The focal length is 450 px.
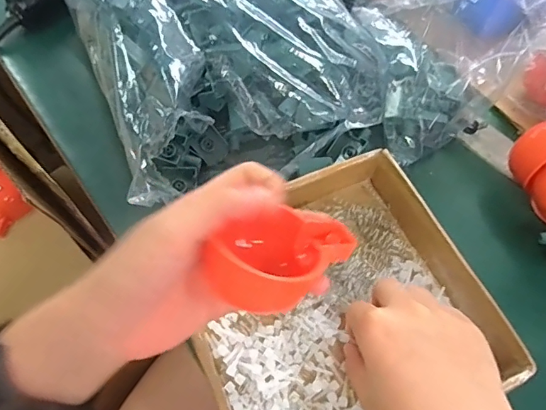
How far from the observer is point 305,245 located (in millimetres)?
260

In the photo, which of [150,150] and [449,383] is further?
[150,150]

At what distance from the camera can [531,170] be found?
365mm

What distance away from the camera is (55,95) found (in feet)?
1.535

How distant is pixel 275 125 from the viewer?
0.403m

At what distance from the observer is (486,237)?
0.385 meters

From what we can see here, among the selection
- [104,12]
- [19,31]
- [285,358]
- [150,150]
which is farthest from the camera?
[19,31]

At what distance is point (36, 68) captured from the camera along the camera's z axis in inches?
19.55

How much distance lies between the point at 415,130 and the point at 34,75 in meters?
0.400

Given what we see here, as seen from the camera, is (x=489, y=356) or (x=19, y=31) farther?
(x=19, y=31)

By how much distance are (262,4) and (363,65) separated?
0.105 metres

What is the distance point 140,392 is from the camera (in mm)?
520

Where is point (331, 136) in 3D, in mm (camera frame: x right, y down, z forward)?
(52, -60, 407)

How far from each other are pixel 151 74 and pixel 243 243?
0.181m

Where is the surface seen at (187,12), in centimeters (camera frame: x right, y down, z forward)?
(-7.2, -16.1, 38.3)

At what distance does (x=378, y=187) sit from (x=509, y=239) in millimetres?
117

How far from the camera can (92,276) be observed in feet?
0.742

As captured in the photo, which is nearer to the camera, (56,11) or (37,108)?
(37,108)

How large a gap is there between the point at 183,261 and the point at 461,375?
149 millimetres

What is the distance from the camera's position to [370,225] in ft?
1.188

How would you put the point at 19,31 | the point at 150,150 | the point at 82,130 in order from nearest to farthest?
the point at 150,150, the point at 82,130, the point at 19,31

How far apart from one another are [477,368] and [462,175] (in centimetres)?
22.2

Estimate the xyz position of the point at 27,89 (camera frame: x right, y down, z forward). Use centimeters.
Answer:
(-26.0, -12.1, 47.9)
